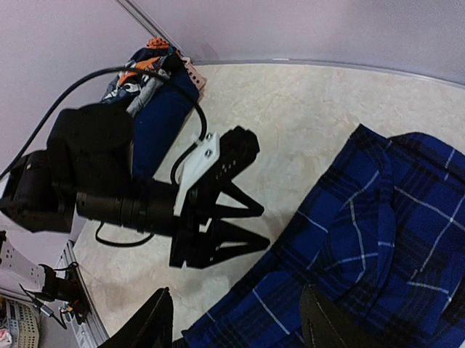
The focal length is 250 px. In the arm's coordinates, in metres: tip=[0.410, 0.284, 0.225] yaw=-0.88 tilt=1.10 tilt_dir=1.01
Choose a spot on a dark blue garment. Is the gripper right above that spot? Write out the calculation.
Dark blue garment: at (365, 213)
Going straight down, the gripper lands at: (334, 302)
Offset right in the picture ≈ 0.057 m
Offset up in the picture ≈ 0.089 m
Picture right, in the arm's axes = (cos(yaw), sin(yaw)) = (cos(-0.88), sin(-0.88)) = (0.637, -0.771)
Picture up, in the arm's axes = (-sin(yaw), cos(yaw)) = (0.771, 0.637)
Move = offset right × picture right + offset up × picture up = 0.057 × (0.637, -0.771) + 0.089 × (0.771, 0.637) = (0.105, 0.013) m
Goal = tip + move = (0.410, 0.284) + (0.105, 0.013) = (0.515, 0.297) m
Distance to move = √(0.105² + 0.013²) = 0.106 m
Lined up (within 0.02 m)? 0.106 ≥ 0.02, so no
